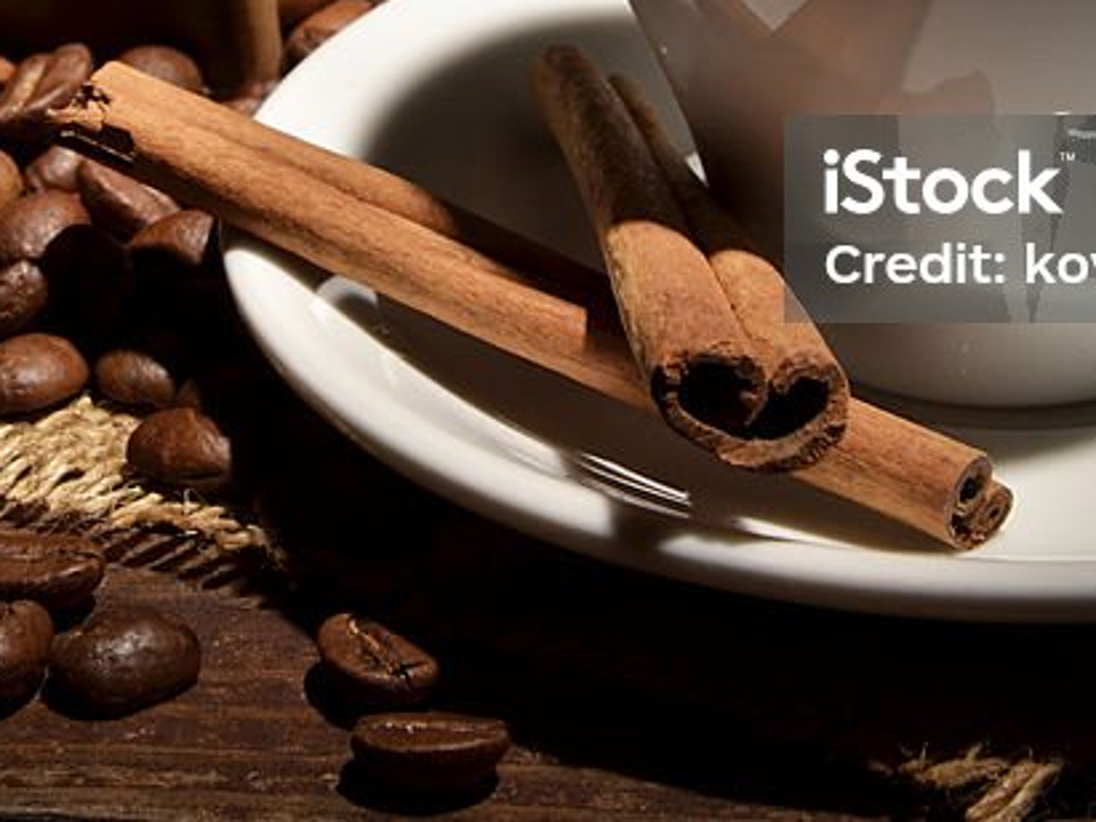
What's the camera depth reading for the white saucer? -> roughly 0.391 m
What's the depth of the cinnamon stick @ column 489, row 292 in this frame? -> roughly 0.401 m
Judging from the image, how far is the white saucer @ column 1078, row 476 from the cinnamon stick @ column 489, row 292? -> roughly 0.057 m
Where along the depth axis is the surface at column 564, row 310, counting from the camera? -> roughly 0.399 m
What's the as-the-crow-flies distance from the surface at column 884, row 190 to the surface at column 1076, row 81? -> roughly 0.022 m
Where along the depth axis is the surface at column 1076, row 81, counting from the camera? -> roughly 0.386 m
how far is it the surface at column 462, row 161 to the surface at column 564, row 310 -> roughly 0.041 m
